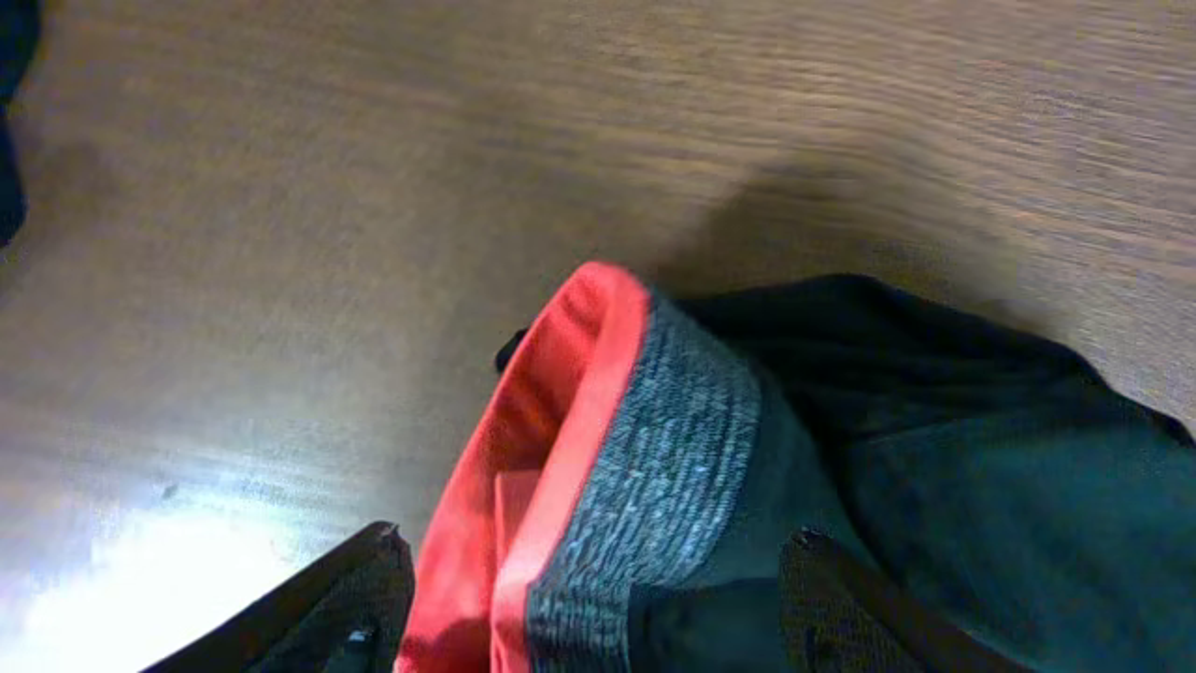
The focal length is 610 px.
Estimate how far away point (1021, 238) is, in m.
0.214
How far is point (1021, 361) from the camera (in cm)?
19.2
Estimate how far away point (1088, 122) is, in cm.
20.8
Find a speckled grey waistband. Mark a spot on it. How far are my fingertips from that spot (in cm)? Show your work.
Where the fingertips would meet: at (591, 557), depth ≈ 9.5 cm
Speckled grey waistband: at (669, 466), depth ≈ 14.0 cm
Ahead = object depth - fingertip depth = 14.0 - 9.5 = 4.5 cm
Right of the fingertips ≈ 1.8 cm
Down from the fingertips ≈ -0.4 cm
Straight-line distance = √(ahead² + right² + down²) = √(4.5² + 1.8² + (-0.4)²) = 4.9 cm
